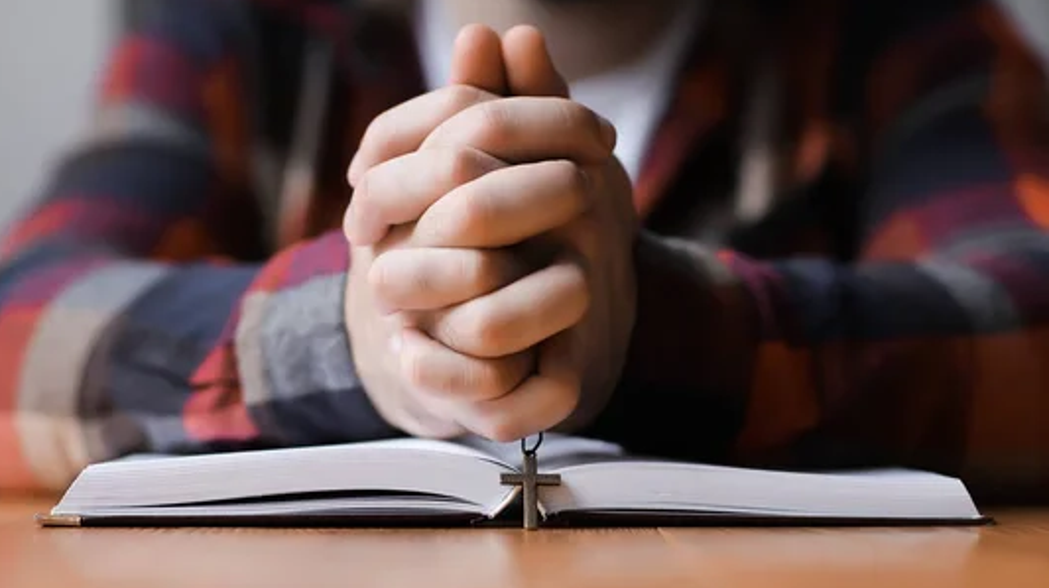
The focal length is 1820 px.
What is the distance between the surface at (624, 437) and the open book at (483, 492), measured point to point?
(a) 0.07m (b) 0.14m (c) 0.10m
c
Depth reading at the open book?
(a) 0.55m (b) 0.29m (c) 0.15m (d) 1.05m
a
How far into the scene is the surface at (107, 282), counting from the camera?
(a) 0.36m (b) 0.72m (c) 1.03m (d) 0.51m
b
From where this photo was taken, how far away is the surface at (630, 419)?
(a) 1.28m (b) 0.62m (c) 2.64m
b
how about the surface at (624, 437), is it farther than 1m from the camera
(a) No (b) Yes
a
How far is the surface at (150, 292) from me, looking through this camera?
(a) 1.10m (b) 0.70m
b
